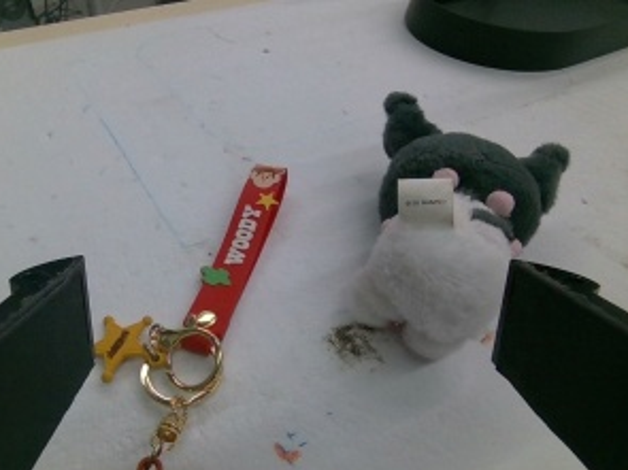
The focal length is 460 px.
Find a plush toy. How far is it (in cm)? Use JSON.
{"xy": [433, 273], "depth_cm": 15.2}
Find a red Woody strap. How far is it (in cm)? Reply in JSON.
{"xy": [226, 275], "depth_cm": 19.8}
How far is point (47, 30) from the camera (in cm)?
37.9
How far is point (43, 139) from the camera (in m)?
0.274
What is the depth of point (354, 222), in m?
0.233
